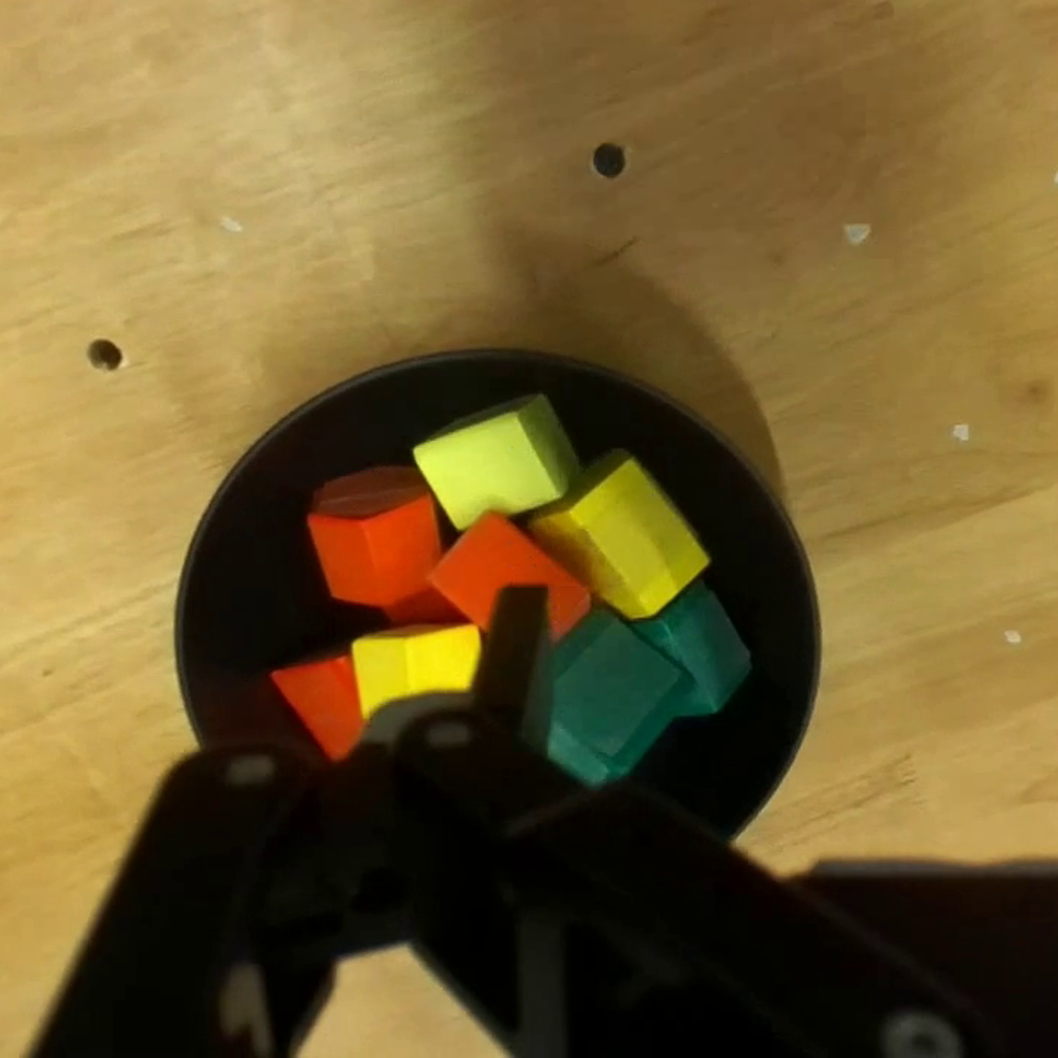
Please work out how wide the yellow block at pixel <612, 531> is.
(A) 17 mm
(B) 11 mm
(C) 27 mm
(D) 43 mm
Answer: D
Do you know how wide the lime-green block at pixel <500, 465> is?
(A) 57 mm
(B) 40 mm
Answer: B
